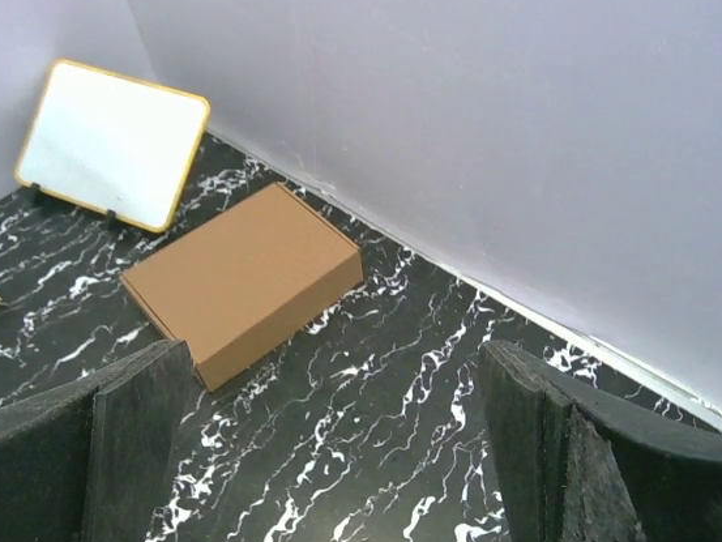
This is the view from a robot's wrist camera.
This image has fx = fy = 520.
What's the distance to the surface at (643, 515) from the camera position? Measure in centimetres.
The surface at (643, 515) sits about 6.5 centimetres away.

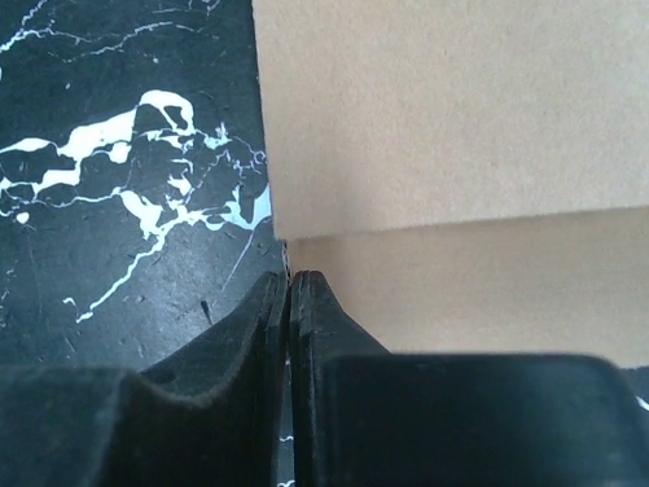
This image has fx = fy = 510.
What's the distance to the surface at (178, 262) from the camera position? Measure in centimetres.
The surface at (178, 262) sits about 18.7 centimetres away.

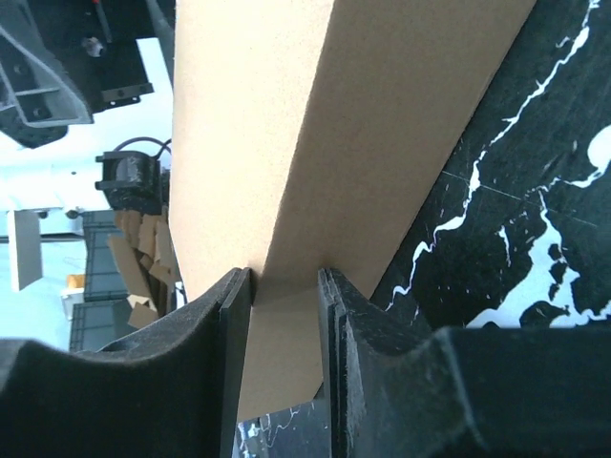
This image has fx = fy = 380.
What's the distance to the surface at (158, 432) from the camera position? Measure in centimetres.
The surface at (158, 432) sits about 6.1 centimetres away.

